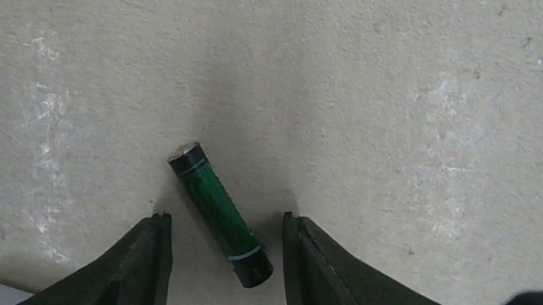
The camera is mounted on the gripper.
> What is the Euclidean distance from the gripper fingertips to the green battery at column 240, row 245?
I'd put it at 0.4 in.
